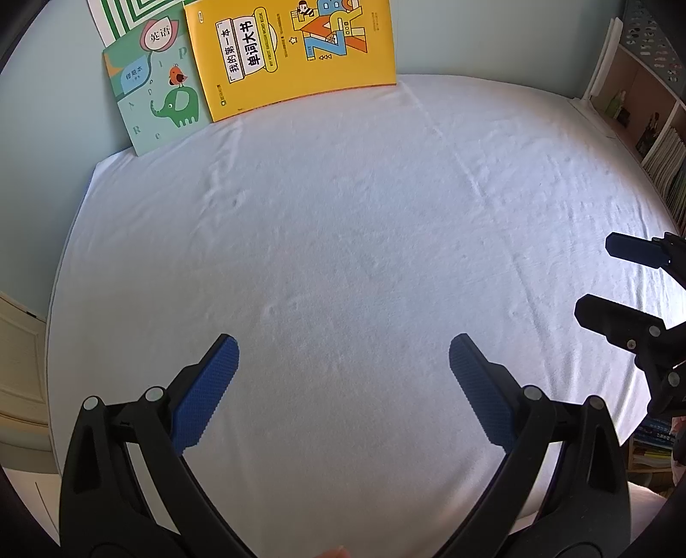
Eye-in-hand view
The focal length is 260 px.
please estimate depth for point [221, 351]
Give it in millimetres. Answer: The depth is 93 millimetres.
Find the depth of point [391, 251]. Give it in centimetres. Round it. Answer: Roughly 24 centimetres.
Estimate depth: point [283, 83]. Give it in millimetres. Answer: Somewhere near 346 millimetres.
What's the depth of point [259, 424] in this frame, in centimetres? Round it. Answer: Point [259, 424] sits about 18 centimetres away.
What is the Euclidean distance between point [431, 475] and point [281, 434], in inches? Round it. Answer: I'd say 5 inches.
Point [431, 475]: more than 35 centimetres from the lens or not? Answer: no
